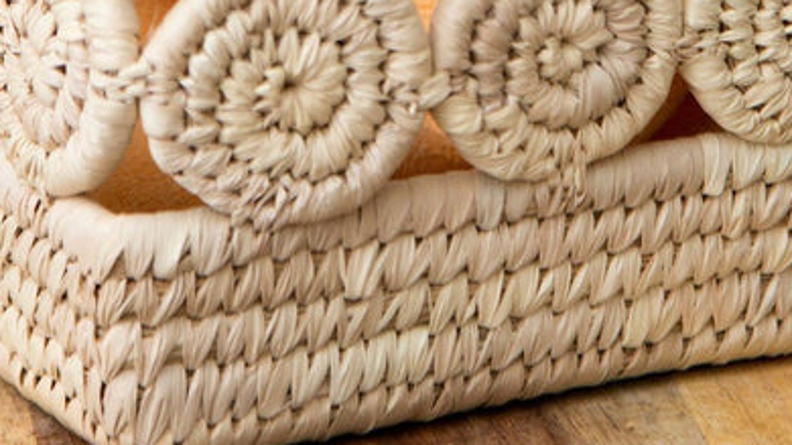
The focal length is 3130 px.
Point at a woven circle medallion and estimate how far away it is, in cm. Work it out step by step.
Position in the image: (287, 86)
Endpoints: (155, 155), (419, 19)
Size in pixels = √((419 - 155)² + (155 - 19)²) = 297 px
Real size ≈ 5.8 cm
Depth = focal length · real size / size in pixels = 3130 · 5.8 / 297 = 61.1 cm
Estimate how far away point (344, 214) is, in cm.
62.3
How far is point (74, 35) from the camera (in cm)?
60.7
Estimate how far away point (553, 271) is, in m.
0.644
